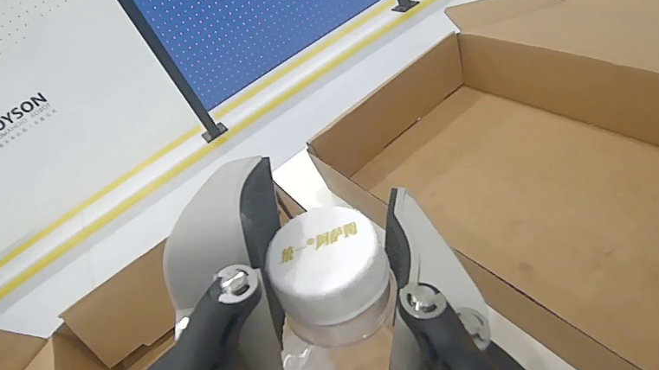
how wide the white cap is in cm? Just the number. 3.1
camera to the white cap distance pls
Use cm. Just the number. 11.4
